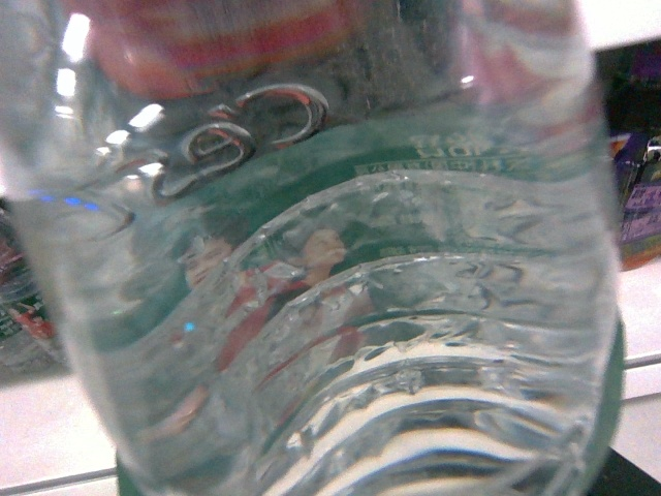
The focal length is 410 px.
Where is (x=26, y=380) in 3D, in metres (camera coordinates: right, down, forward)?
(-0.323, 0.128, 0.425)

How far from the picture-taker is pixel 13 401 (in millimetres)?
408

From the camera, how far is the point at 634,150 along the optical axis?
12.82 inches

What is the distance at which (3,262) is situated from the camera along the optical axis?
31.8 cm

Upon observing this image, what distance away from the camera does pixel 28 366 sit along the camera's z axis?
42.2 centimetres

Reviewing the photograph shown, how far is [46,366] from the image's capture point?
431 millimetres

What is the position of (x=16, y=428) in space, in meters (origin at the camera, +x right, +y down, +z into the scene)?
(-0.301, 0.160, 0.384)

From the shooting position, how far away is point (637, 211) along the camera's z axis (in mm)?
351

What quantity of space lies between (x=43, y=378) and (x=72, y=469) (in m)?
0.12

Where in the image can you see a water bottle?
[341,289]

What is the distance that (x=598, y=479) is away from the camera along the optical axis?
0.221 ft

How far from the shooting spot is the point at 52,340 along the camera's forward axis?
38.4cm
